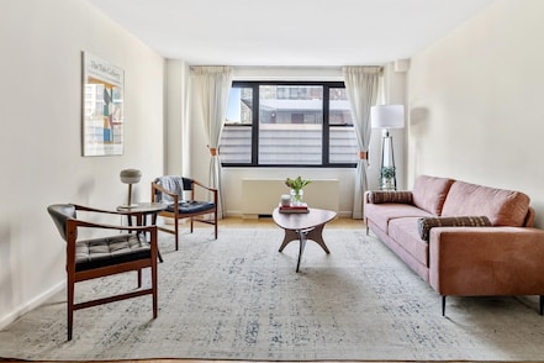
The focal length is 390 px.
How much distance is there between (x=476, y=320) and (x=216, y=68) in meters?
5.08

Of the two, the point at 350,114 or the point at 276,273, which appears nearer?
the point at 276,273

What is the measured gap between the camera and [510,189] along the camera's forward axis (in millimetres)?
3204

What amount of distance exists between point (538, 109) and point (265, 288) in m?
2.55

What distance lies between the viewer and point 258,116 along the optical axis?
649 centimetres

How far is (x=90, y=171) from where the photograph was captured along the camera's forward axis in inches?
145

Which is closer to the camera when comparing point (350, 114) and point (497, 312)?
point (497, 312)

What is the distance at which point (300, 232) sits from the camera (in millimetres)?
3870

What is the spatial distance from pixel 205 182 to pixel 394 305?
4.18m

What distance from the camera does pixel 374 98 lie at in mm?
6113

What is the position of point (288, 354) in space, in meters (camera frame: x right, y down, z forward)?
(0.10, 0.98, 2.28)

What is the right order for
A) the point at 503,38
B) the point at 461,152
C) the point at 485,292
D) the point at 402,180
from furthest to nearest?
the point at 402,180 > the point at 461,152 > the point at 503,38 > the point at 485,292

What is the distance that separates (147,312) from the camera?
283 cm

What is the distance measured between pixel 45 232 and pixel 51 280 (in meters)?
0.40

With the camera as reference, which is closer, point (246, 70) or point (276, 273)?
point (276, 273)

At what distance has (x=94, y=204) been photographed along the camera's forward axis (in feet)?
12.4

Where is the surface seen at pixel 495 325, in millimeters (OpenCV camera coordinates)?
(1480, 944, 2572)

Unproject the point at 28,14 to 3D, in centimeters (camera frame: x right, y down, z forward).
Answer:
(-174, -120, 274)

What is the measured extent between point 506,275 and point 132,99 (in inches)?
163

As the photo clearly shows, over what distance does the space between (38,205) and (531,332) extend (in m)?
3.51

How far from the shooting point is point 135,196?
4630 millimetres

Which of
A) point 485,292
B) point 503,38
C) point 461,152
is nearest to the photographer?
point 485,292

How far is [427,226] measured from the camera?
2.83 metres
